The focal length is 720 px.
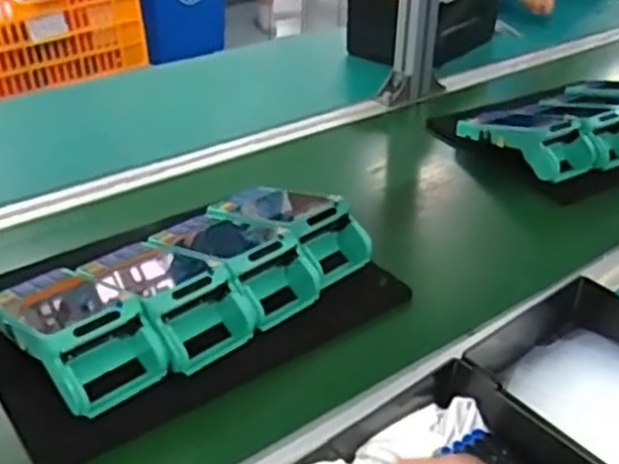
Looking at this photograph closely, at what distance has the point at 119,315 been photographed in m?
0.553

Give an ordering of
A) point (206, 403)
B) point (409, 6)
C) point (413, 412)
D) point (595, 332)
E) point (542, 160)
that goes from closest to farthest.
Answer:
1. point (413, 412)
2. point (206, 403)
3. point (595, 332)
4. point (542, 160)
5. point (409, 6)

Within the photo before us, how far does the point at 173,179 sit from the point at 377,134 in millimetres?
352

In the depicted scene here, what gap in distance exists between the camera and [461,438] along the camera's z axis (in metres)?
0.502

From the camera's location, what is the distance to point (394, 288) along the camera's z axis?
2.219 ft

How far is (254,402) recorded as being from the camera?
0.566m

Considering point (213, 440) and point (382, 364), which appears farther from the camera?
point (382, 364)

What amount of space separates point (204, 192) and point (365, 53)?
0.476 meters

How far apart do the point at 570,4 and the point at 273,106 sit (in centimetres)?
83.9

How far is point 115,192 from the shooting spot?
0.851 metres

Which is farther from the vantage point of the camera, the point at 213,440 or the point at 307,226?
the point at 307,226

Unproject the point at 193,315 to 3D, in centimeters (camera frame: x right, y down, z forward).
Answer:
(-9.6, 6.9, 59.8)

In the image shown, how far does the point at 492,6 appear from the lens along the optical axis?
1.314m

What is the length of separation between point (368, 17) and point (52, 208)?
675 mm

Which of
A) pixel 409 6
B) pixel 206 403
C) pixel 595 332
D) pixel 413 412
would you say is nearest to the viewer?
pixel 413 412

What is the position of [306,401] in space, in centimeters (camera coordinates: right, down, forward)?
(-0.2, 13.5, 57.2)

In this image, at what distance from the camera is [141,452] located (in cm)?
52.6

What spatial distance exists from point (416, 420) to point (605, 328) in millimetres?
215

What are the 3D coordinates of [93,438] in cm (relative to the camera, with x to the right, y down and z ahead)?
(-15.5, 14.8, 52.4)

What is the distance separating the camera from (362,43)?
126.1cm

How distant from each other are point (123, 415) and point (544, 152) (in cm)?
57.3

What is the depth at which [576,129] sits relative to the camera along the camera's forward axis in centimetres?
88.7

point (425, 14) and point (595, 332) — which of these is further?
point (425, 14)
